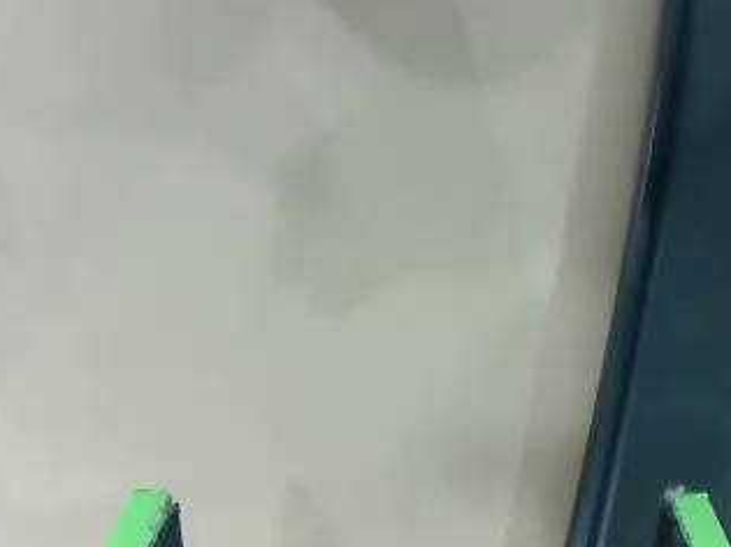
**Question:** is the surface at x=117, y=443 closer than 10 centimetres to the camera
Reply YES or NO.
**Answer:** NO

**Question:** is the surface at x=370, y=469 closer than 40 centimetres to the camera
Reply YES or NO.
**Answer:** YES

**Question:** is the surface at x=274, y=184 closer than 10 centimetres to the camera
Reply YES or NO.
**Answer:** NO

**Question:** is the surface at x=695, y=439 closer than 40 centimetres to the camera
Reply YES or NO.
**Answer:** YES

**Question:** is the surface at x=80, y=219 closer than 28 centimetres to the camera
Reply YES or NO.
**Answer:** YES

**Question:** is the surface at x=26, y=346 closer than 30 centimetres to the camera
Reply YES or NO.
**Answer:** YES

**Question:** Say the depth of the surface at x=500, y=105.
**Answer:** The surface at x=500, y=105 sits about 22.0 centimetres away.

